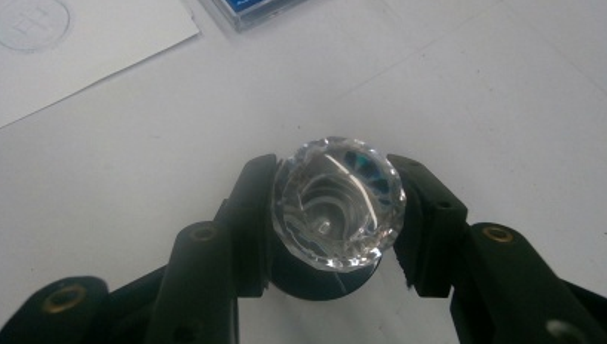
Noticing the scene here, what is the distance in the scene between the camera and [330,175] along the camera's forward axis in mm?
91

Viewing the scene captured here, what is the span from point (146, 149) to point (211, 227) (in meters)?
0.10

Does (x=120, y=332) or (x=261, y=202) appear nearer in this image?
(x=120, y=332)

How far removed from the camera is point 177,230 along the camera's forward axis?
14.5 cm

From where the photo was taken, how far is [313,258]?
0.08 m

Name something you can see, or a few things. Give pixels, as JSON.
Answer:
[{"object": "clear faceted stamp", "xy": [339, 211]}]

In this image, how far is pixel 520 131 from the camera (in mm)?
174

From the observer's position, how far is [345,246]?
0.277 ft

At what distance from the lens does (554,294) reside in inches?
2.14

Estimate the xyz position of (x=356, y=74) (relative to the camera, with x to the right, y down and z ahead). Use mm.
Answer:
(30, -54, 178)

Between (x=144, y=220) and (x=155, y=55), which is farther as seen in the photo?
(x=155, y=55)

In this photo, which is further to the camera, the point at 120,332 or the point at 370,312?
the point at 370,312

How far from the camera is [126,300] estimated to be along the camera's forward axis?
6.4cm

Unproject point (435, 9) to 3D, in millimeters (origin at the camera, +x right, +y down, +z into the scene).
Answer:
(82, -101, 198)

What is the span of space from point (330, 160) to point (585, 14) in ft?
0.75

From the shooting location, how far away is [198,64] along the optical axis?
0.17m

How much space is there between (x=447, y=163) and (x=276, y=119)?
3.56 inches

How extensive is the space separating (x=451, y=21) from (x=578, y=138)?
3.83 inches
